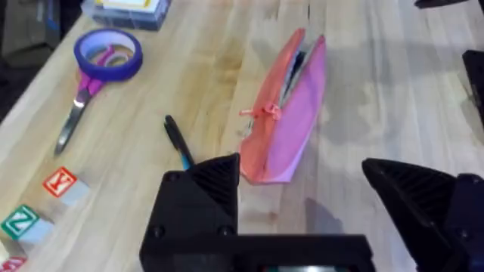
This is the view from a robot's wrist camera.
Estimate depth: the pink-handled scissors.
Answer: Approximately 17 inches
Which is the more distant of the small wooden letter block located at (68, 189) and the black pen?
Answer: The black pen
